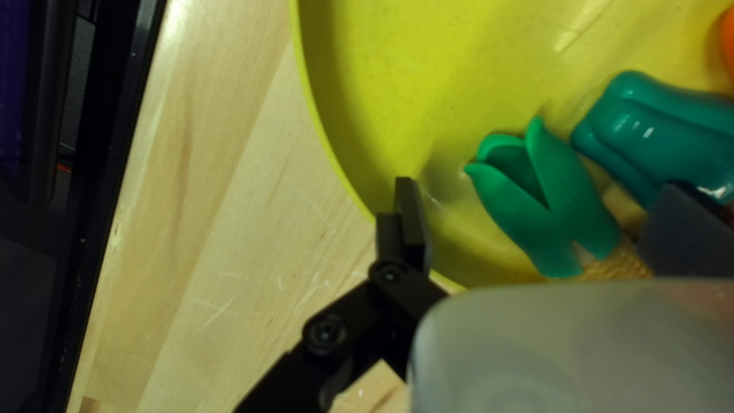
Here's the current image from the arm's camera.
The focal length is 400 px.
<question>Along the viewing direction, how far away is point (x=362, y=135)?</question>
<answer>0.156 meters</answer>
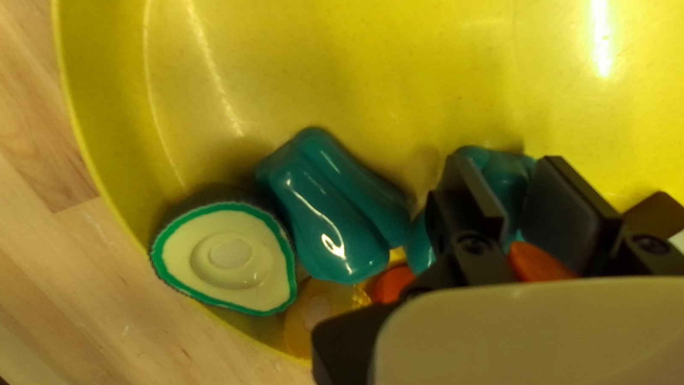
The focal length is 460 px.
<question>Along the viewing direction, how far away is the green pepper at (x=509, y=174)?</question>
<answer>0.153 meters</answer>
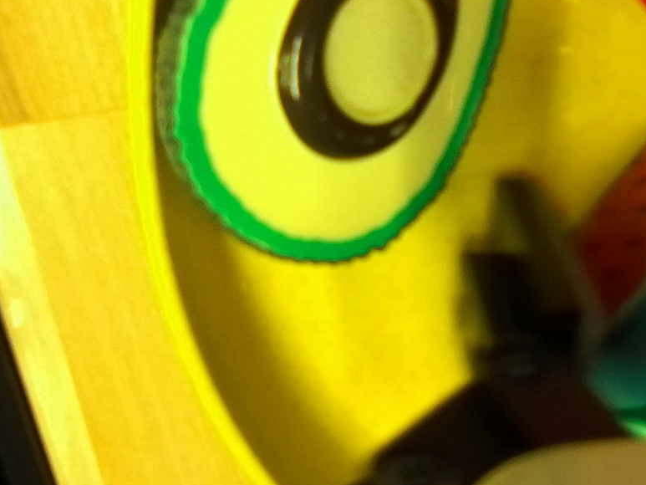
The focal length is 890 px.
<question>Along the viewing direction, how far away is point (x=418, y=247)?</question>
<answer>0.156 meters</answer>
